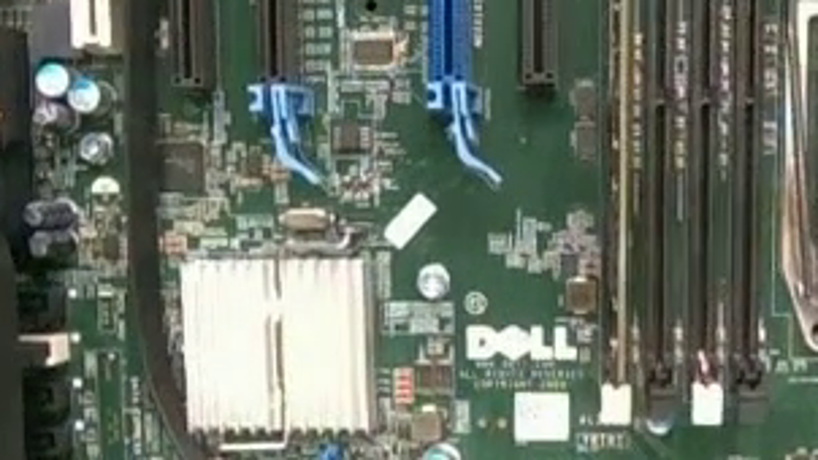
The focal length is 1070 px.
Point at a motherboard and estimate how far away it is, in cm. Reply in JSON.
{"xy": [721, 158], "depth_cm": 25.2}
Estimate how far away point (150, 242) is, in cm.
26.0
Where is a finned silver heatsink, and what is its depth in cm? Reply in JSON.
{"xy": [274, 328], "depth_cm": 25.5}
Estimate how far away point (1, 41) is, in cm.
24.6
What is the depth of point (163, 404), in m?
0.258
